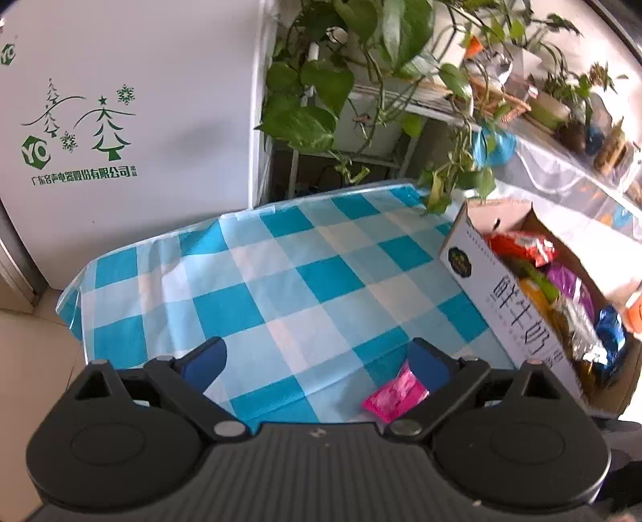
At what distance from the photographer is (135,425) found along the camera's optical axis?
53 mm

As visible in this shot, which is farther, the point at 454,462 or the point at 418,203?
the point at 418,203

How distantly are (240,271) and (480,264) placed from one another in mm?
258

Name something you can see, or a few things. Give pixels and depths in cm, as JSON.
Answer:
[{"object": "checked tablecloth", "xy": [281, 281], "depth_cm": 30.3}]

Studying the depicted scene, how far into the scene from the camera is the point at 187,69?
0.234 metres

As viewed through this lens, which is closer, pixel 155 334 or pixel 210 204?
pixel 155 334

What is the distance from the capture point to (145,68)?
22.2 cm

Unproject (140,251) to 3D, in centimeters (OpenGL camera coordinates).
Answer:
(-20.8, 2.2, -30.9)

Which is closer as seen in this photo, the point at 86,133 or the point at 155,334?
the point at 155,334

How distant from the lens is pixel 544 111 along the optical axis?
21.91 inches

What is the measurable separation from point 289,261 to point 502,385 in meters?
0.268

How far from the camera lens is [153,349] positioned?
0.740 feet

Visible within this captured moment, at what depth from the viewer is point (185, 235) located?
334mm

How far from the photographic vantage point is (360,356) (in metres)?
0.252

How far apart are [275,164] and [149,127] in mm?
373

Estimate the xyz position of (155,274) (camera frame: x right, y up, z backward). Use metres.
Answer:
(-0.173, -0.005, -0.286)

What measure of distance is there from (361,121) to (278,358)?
10.63 inches

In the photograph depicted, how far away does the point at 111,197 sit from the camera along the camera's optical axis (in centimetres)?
34.1
